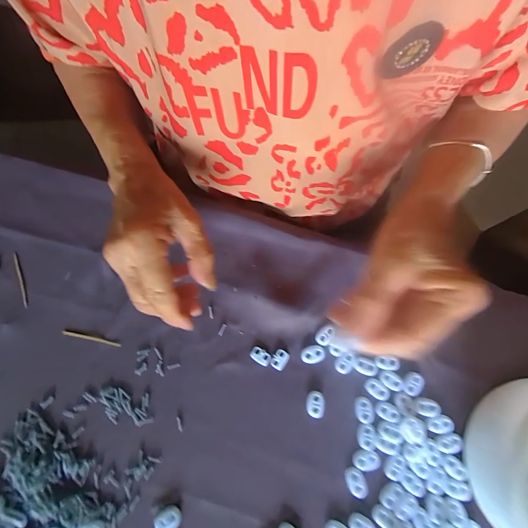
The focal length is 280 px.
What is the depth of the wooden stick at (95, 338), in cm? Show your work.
Edges: (62, 331), (120, 344)
Actual span ≈ 6.0 cm
Span in pixels = √((120 - 62)² + (344 - 331)²) = 59 px
Depth = focal length × actual span / span in pixels = 280 × 6.0 / 59 = 28.5 cm
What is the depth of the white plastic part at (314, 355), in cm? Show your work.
Edges: (300, 354), (325, 354)
Actual span ≈ 2.5 cm
Span in pixels = 325 - 300 = 25 px
Depth = focal length × actual span / span in pixels = 280 × 2.5 / 25 = 28.0 cm
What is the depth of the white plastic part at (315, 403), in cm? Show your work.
Edges: (315, 390), (315, 419)
Actual span ≈ 2.7 cm
Span in pixels = 419 - 390 = 29 px
Depth = focal length × actual span / span in pixels = 280 × 2.7 / 29 = 26.1 cm
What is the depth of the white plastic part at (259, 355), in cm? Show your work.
Edges: (250, 351), (269, 364)
Actual span ≈ 2.3 cm
Span in pixels = √((269 - 250)² + (364 - 351)²) = 23 px
Depth = focal length × actual span / span in pixels = 280 × 2.3 / 23 = 28.0 cm
